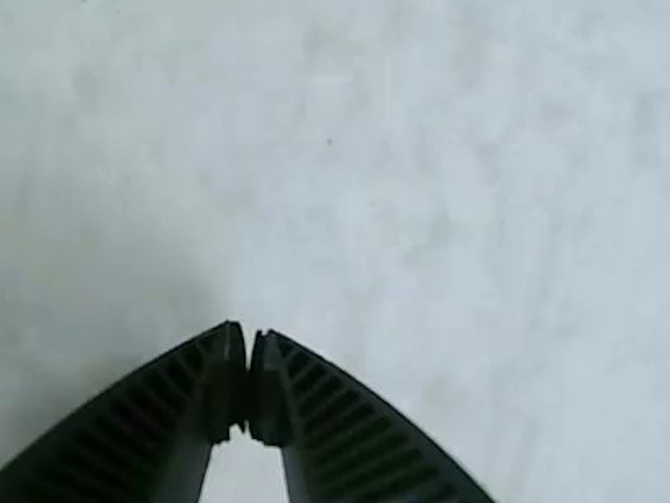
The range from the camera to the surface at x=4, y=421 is 13.2 cm.
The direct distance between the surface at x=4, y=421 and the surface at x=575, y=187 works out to 13.2 cm.
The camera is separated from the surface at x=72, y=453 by 9.4 cm.
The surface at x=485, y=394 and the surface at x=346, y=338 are 3.5 cm apart.
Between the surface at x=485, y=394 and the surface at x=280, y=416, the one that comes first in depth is the surface at x=280, y=416.
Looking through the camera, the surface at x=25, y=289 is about 13.4 cm away.
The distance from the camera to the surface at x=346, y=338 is 15.6 cm.
